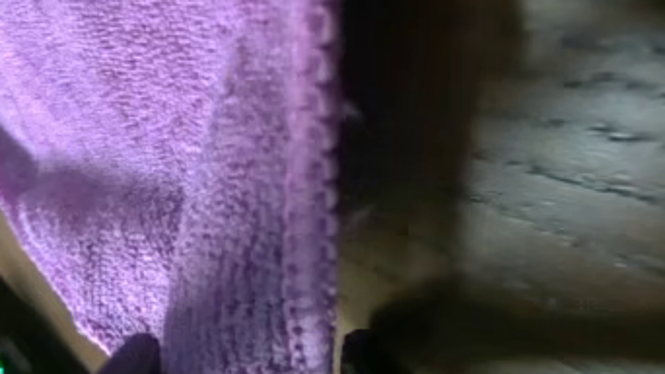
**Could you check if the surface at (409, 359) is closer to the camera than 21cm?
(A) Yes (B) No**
A

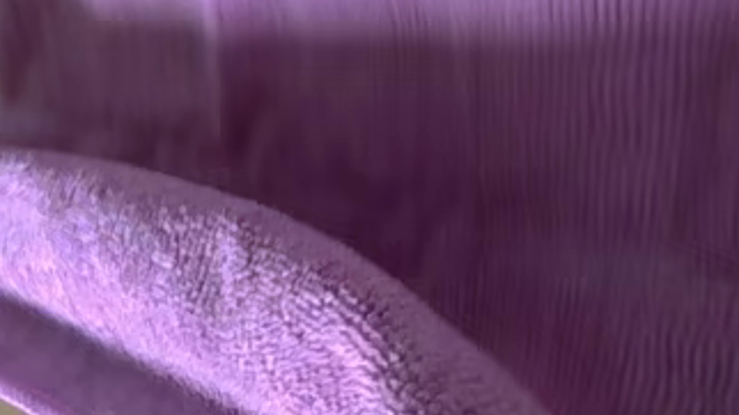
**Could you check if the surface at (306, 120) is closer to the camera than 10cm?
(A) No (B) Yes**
A

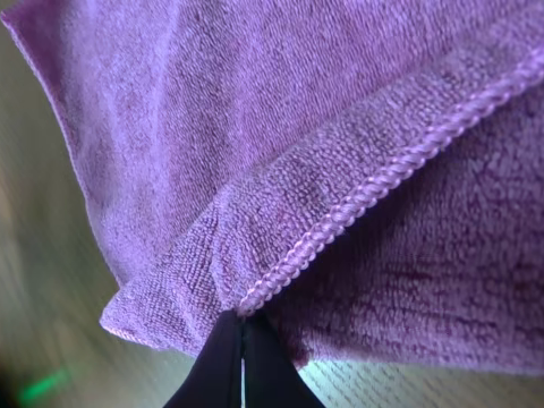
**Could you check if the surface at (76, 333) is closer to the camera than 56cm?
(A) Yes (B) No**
A

